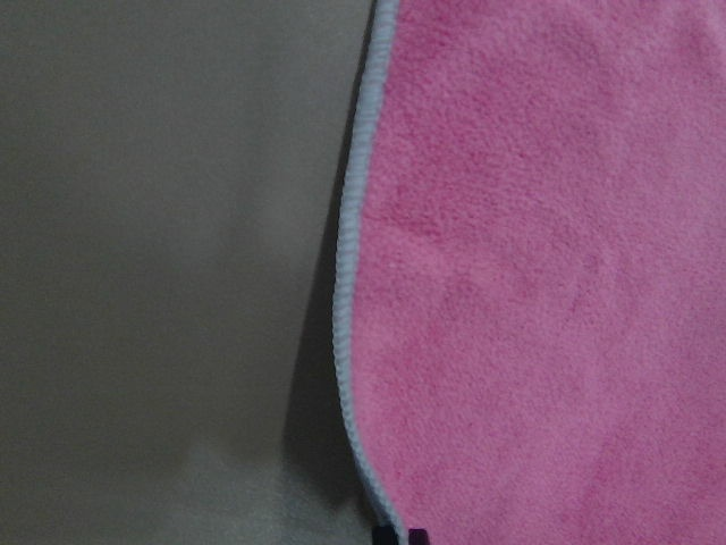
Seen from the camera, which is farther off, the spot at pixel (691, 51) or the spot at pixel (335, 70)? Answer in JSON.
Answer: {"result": "spot at pixel (691, 51)"}
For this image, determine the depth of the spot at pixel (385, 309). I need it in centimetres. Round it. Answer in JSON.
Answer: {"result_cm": 16}
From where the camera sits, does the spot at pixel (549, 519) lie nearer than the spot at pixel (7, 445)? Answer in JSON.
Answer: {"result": false}
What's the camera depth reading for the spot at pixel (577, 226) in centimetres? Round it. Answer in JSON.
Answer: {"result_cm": 19}
